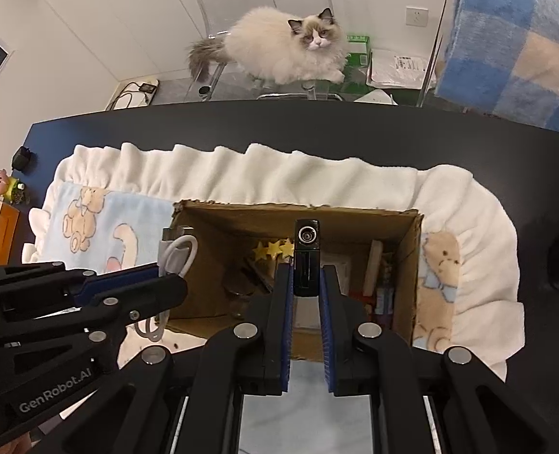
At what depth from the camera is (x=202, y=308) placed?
0.951 feet

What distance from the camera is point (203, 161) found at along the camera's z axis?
0.415 metres

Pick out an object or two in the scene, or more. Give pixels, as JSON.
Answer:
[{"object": "open cardboard box", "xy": [407, 272]}, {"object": "cable", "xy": [178, 253]}]

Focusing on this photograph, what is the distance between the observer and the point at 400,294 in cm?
23.7

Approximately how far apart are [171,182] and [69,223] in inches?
10.38

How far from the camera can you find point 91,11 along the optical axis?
102.5 centimetres

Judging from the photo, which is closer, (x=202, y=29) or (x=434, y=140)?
(x=434, y=140)

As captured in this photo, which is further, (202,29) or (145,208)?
(202,29)

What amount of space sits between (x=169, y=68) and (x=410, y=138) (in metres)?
1.647

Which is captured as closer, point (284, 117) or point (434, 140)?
point (434, 140)

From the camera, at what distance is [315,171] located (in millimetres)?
356

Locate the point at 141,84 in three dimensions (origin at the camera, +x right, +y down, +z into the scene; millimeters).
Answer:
(-906, -877, 1587)

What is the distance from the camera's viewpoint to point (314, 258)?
4.98 inches

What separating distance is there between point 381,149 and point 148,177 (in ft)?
1.149

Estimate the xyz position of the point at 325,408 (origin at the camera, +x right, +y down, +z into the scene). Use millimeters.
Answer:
(47, 205, 284)

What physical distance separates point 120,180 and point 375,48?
1128mm

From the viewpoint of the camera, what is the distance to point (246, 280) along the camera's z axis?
34.3 centimetres

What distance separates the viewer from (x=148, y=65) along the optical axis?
1488 millimetres
